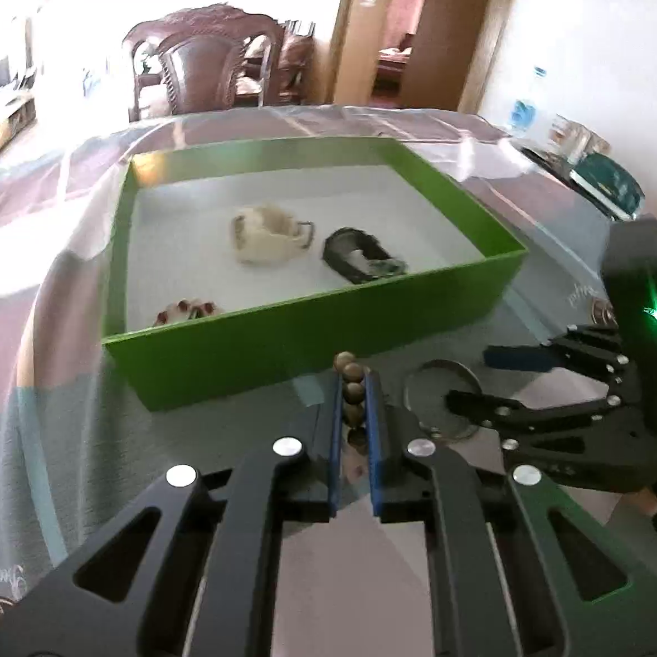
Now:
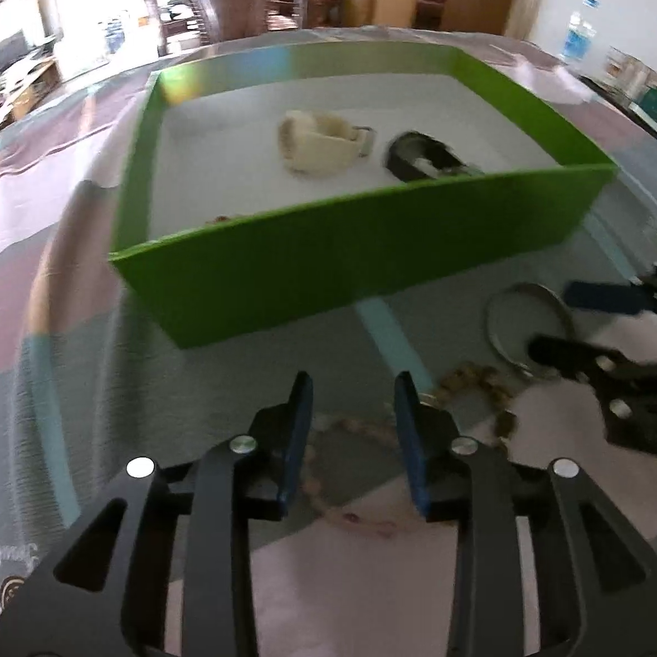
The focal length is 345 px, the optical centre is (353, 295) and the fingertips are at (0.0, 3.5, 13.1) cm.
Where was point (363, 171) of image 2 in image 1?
[303, 262]
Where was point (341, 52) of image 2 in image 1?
[293, 147]
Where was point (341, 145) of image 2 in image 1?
[284, 241]
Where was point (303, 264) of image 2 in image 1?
[248, 350]
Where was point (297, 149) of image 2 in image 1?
[247, 243]
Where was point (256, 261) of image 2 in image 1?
[211, 347]
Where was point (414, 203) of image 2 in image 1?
[343, 302]
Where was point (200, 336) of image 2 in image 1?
[167, 402]
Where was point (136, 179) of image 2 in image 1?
[115, 269]
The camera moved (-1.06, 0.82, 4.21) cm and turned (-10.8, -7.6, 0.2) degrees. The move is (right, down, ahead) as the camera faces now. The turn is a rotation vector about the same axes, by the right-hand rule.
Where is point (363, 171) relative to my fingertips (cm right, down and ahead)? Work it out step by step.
Same point in image 1: (303, 262)
Lens distortion: too large to triangulate
Depth by eye ~ 23.6 cm
Right of the camera ~ 0.8 cm
Down from the camera ~ -8.9 cm
From the fingertips = (right, down, depth) - fingertips = (0.8, -8.9, 23.6) - (0.0, 3.5, 13.1) = (0.8, -12.4, 10.5) cm
Between the fingers? no
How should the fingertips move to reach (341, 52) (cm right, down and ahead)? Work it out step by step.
Same point in image 1: (293, 147)
Lens distortion: too large to triangulate
Depth by eye ~ 23.9 cm
Right of the camera ~ -1.0 cm
Down from the camera ~ -20.7 cm
From the fingertips = (right, down, depth) - fingertips = (-1.0, -20.7, 23.9) - (0.0, 3.5, 13.1) = (-1.0, -24.2, 10.8) cm
Between the fingers? no
